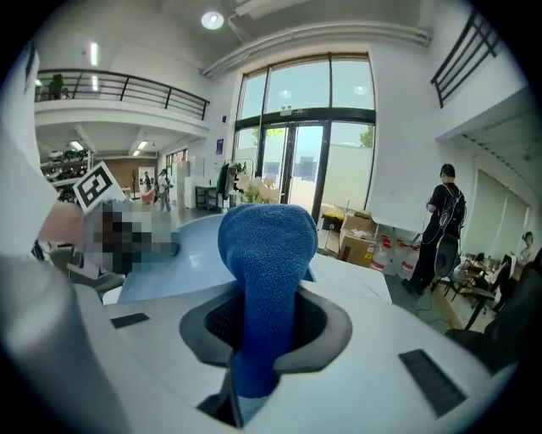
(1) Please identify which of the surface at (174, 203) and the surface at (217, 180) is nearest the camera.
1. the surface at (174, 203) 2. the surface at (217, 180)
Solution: 2
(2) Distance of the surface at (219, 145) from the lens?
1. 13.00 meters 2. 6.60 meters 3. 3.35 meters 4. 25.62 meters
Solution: 3
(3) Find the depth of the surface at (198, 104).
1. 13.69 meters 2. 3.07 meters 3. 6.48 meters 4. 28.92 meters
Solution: 2
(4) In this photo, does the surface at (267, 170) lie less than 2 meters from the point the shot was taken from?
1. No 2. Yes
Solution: 1
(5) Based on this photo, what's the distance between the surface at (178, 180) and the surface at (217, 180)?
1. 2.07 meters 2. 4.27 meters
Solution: 1
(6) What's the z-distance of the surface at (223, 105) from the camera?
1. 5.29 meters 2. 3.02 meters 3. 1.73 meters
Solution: 2
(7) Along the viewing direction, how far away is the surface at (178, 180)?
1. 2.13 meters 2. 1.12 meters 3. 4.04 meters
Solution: 3
